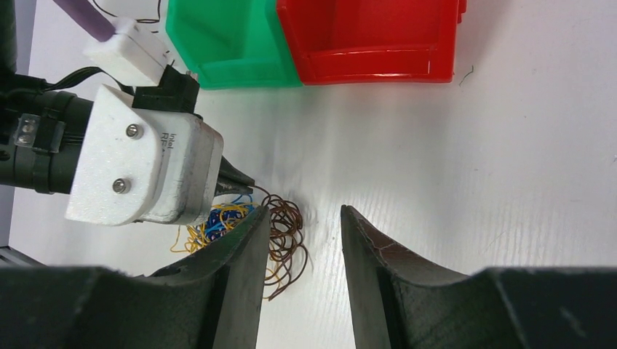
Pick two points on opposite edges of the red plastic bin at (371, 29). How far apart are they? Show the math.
Physical size ≈ 11.9 cm
Edge pixels: (288, 42), (455, 42)
Size in pixels = 455 − 288 = 167 px
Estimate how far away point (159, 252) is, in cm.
39.2
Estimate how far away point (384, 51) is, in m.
0.225
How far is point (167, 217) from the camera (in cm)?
15.8
